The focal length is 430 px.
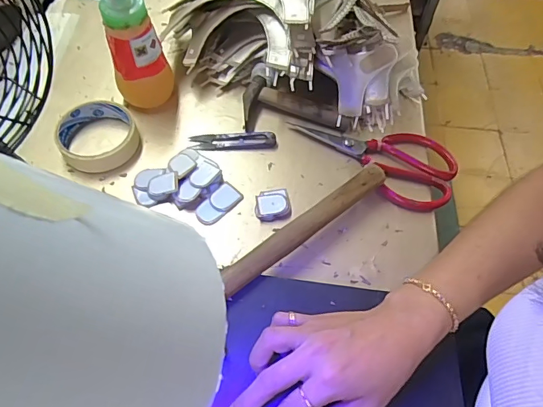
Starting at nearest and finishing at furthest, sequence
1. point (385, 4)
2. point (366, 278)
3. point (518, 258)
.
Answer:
point (518, 258), point (366, 278), point (385, 4)

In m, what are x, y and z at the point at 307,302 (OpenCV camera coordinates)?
(0.032, 0.089, 0.390)

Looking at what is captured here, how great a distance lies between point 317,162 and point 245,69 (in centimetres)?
15.8

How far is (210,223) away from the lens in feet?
1.478

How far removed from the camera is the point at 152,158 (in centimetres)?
48.9

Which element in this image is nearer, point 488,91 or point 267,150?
point 267,150

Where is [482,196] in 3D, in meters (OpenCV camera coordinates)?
(0.644, -0.020, 1.320)

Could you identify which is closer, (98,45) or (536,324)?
(536,324)

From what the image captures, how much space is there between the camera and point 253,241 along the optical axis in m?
0.445

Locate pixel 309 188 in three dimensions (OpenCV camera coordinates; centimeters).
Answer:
(4.3, -1.7, 48.0)

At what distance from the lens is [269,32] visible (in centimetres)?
51.0

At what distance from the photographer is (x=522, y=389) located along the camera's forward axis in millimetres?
234

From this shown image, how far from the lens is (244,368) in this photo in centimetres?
36.1

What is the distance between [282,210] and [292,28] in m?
0.202

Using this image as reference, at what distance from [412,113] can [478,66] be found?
51.58 inches

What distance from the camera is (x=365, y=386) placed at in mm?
316

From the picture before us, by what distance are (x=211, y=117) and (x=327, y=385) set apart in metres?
0.341

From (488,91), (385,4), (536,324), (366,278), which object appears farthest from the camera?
(488,91)

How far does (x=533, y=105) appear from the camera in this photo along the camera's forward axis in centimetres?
152.6

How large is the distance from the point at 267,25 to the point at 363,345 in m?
0.371

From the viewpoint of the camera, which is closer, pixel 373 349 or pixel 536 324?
pixel 536 324

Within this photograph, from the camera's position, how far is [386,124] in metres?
0.522

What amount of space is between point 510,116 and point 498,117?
0.144ft
